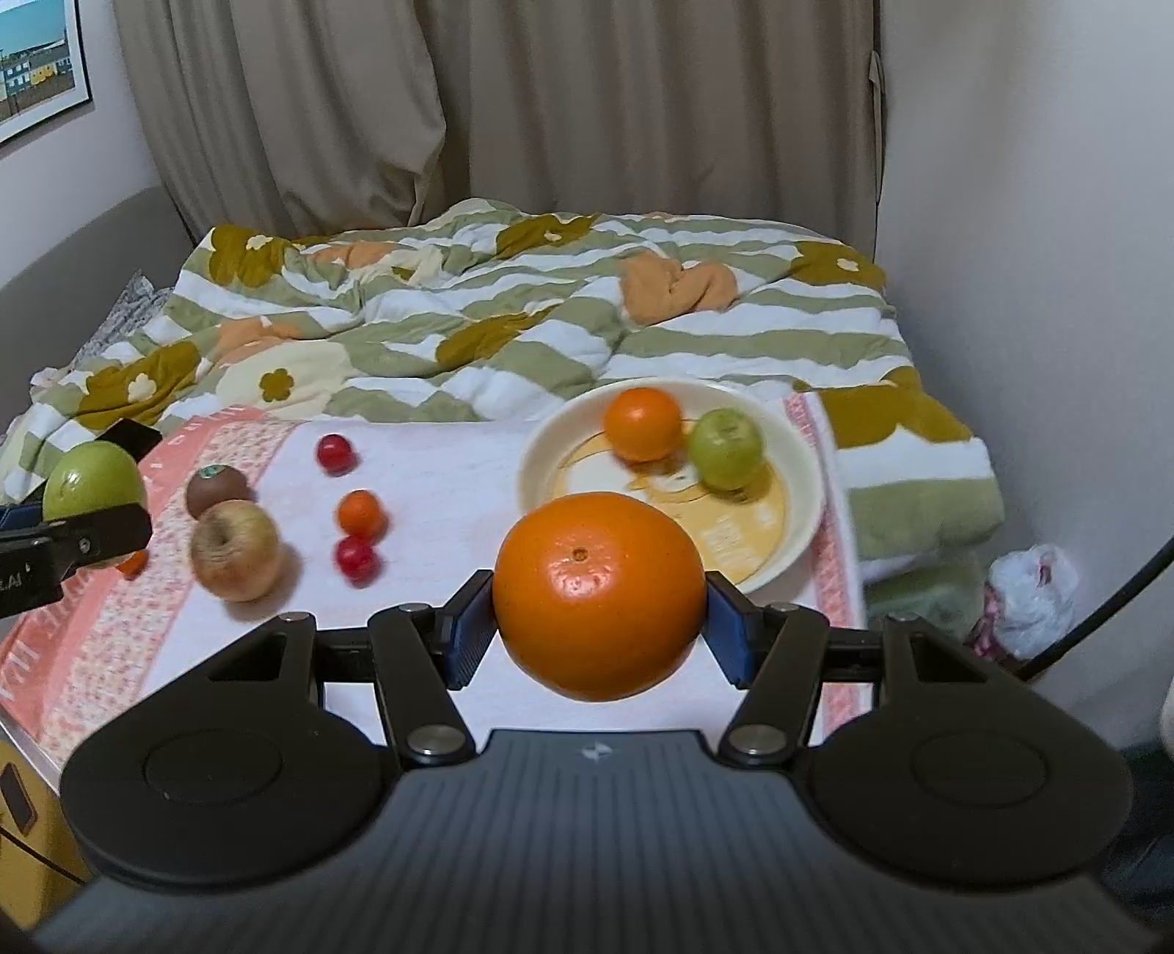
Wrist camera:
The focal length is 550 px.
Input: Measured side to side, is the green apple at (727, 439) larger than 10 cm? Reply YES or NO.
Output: NO
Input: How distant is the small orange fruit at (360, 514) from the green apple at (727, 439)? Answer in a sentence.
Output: They're about 24.9 cm apart.
